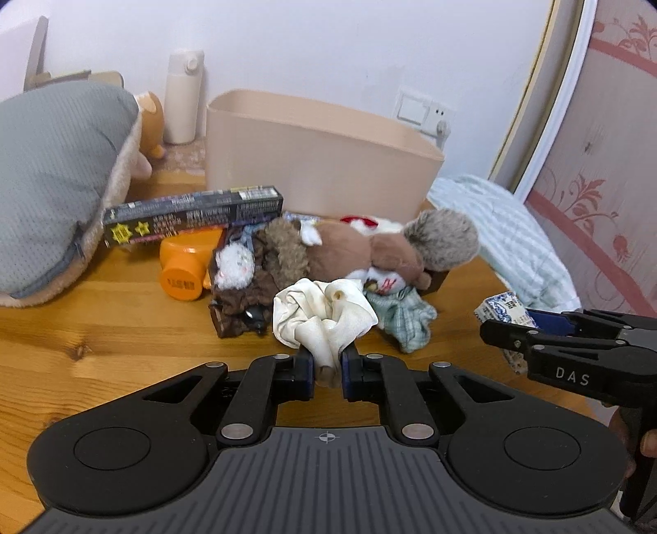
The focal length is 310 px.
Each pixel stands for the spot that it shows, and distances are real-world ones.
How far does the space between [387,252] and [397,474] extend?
0.21 m

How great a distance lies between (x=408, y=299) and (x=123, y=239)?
247 millimetres

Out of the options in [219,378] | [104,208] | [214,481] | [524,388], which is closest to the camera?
[214,481]

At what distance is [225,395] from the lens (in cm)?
8.7

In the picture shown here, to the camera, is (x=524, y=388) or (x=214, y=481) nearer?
(x=214, y=481)

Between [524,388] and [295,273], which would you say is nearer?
[295,273]

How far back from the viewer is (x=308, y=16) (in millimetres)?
434

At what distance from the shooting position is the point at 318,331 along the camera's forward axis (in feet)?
0.42

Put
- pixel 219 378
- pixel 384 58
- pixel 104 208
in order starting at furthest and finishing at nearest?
pixel 384 58 > pixel 104 208 > pixel 219 378

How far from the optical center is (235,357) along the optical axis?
0.682ft

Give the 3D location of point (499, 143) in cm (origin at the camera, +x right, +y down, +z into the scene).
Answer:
(50.3, -37.6, 75.3)

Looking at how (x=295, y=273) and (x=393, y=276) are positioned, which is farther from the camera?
(x=393, y=276)

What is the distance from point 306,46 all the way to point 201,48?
0.20 meters

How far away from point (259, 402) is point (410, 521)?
0.05m

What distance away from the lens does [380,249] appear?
247mm

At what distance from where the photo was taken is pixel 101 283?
0.22 metres

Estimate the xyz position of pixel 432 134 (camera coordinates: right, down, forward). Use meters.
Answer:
(0.256, -0.341, 0.681)

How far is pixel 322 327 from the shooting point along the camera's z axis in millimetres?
131

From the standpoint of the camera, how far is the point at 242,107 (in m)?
0.42

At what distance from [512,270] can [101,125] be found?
0.62 metres

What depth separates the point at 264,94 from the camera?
0.42 meters

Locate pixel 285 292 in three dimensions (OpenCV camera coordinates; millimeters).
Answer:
(-22, 11, 151)

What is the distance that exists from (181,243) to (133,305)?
0.07m
